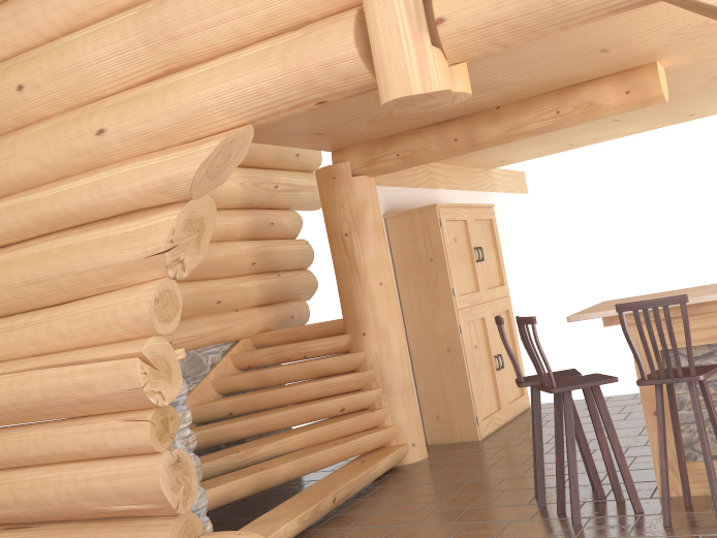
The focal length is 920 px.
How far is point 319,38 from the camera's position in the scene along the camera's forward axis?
502 cm

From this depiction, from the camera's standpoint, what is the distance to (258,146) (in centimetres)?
972

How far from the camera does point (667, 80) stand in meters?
8.46

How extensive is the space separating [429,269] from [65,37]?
4.53 m

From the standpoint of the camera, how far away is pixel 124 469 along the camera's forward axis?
228 inches

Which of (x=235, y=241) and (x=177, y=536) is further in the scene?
(x=235, y=241)

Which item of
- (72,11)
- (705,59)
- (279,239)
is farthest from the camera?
(279,239)

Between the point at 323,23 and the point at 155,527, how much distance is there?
3.29 m

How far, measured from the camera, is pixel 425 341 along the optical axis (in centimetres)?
935

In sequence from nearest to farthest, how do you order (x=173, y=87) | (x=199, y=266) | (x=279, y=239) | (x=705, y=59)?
(x=173, y=87)
(x=705, y=59)
(x=199, y=266)
(x=279, y=239)

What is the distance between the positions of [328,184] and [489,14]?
424 cm

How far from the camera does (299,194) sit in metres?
10.4

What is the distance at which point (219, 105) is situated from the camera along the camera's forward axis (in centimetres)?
534

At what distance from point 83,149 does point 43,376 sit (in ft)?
5.03

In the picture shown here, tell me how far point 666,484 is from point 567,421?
686mm

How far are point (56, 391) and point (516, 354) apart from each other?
6.07m

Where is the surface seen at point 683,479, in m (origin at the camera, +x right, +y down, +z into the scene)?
(1.97, 1.28, 5.64)

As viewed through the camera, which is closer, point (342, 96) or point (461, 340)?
point (342, 96)

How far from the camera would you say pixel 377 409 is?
8.54m

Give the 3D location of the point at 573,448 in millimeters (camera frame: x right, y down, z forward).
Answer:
(1336, 1119, 5733)

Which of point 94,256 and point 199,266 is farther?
point 199,266

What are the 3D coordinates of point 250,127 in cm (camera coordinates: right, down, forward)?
(-64, -84, 546)

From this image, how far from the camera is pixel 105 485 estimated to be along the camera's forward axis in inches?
230
